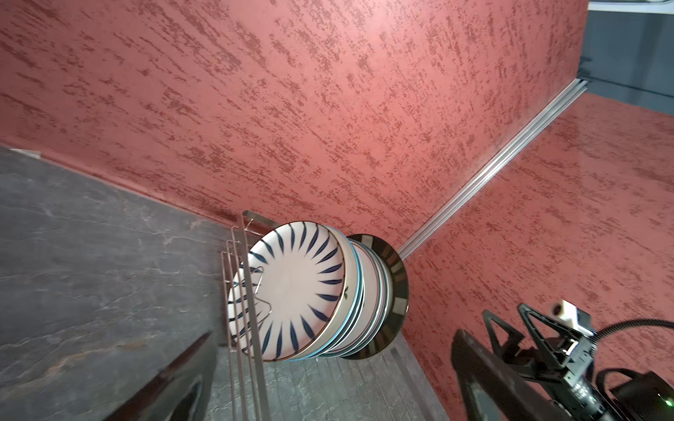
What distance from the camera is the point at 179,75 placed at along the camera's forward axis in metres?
0.370

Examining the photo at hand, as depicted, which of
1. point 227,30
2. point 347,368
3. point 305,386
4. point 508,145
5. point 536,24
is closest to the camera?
point 227,30

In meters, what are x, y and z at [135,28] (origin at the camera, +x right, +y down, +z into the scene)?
(-0.272, -0.231, 0.323)

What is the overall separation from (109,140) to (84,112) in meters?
0.045

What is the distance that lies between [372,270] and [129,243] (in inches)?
15.06

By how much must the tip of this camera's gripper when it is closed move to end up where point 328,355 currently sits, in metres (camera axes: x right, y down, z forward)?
(-0.008, 0.168, 0.286)

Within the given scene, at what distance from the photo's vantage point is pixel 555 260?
67.5cm

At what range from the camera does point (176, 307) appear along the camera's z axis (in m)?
0.337

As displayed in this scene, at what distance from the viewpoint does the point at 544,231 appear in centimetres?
71.4

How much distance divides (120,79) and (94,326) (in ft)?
1.040

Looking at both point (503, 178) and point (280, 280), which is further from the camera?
point (503, 178)

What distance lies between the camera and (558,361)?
330 mm

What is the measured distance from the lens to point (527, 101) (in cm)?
72.5

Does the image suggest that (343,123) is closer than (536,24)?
Yes

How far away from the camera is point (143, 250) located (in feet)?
1.186

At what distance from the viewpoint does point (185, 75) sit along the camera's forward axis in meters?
0.372

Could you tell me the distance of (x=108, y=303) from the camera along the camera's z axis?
28.2 centimetres

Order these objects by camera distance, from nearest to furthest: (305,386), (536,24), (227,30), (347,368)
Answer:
(227,30)
(305,386)
(347,368)
(536,24)

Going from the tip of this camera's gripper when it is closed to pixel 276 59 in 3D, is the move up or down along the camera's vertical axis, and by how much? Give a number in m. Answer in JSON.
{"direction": "up", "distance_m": 0.290}

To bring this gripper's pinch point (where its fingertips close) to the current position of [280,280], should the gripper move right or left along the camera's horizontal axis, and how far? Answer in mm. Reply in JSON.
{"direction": "left", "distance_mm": 86}

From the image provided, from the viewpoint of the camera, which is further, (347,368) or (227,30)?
(347,368)

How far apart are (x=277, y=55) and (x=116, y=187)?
0.348 meters

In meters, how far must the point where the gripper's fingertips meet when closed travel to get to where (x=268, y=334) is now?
0.283

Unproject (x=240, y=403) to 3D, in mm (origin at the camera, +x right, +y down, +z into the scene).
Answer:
(-124, 240, 312)

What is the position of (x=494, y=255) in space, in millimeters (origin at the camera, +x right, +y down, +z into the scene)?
(525, 143, 776)

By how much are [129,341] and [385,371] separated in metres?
0.539

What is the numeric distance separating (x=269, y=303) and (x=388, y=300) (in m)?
0.208
